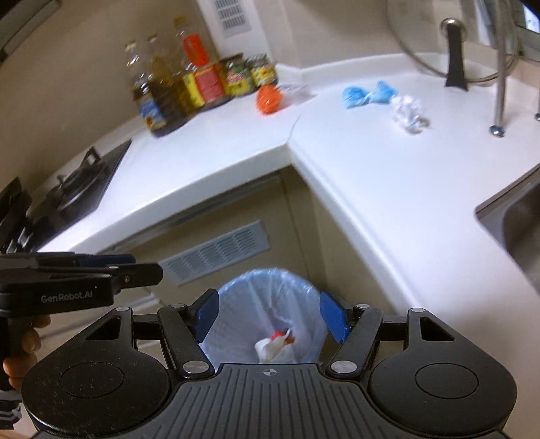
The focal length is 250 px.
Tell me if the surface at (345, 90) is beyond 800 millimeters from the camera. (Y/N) N.
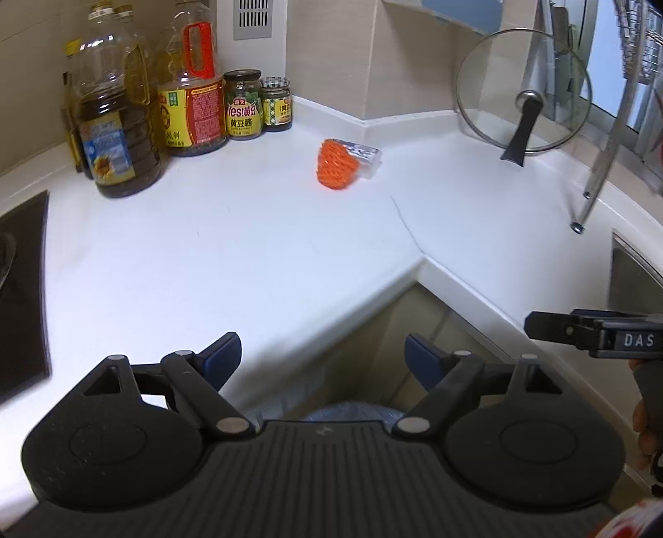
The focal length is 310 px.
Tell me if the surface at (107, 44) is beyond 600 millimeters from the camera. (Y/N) N.
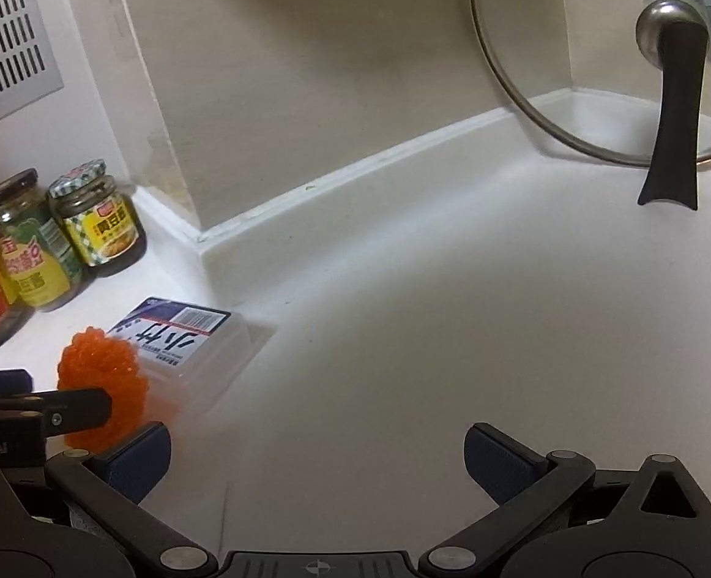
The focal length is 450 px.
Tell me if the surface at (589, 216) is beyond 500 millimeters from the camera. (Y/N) N.
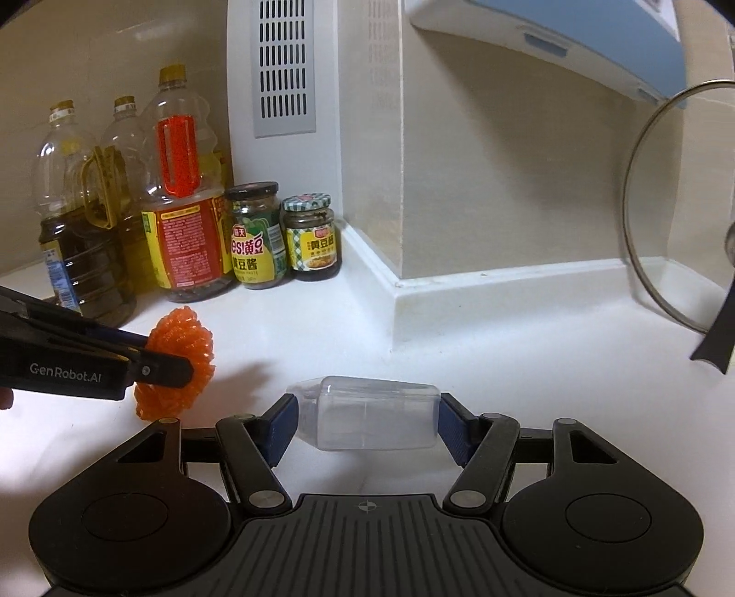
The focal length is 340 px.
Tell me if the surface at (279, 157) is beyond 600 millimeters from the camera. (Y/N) N.
